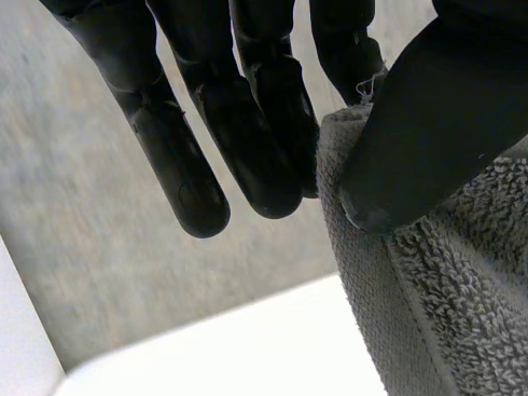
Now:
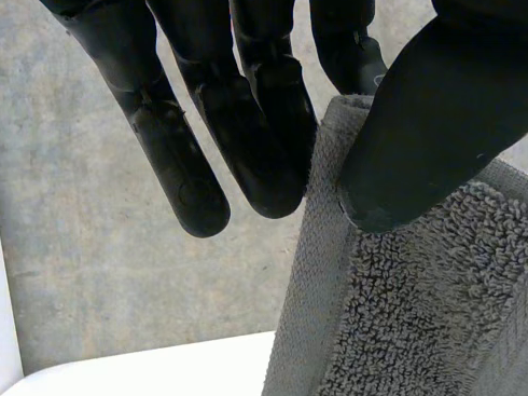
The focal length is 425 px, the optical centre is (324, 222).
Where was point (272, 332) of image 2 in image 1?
[271, 297]
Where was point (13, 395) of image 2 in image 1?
[65, 391]
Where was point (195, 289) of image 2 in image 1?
[197, 273]
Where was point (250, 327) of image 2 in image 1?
[251, 295]
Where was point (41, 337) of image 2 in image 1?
[71, 339]
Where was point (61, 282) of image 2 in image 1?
[77, 289]
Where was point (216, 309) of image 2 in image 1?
[219, 287]
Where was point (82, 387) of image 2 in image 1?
[122, 374]
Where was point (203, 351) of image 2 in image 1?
[216, 324]
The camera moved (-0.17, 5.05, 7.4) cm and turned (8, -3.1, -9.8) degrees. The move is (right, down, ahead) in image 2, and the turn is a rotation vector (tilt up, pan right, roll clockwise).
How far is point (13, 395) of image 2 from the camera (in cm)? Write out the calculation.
Match in image 1: (65, 391)
Lens distortion: small
Without the rotation = (65, 391) rotated by (-8, 3.1, 9.8) degrees = (51, 409)
Shift in x = 51 - 13 = 38 px
Pixels from centre = 51 - 324 = -273 px
Depth = (focal length · move right - pixels from centre · move ahead) / shift = (425 · (-0.17) - (-273) · 7.4) / 38 = (-72.25 - (-2020.2)) / 38 = 1947.95 / 38 = 51.3 cm
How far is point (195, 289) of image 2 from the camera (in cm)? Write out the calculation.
Match in image 1: (197, 273)
Lens distortion: small
Without the rotation = (197, 273) rotated by (-8, 3.1, 9.8) degrees = (207, 312)
Shift in y = 312 - 289 = 23 px
Pixels from centre = 312 - 222 = 90 px
Depth = (focal length · move down - pixels from centre · move ahead) / shift = (425 · 5.05 - 90 · 7.4) / 23 = (2146.25 - 666) / 23 = 1480.25 / 23 = 64.4 cm
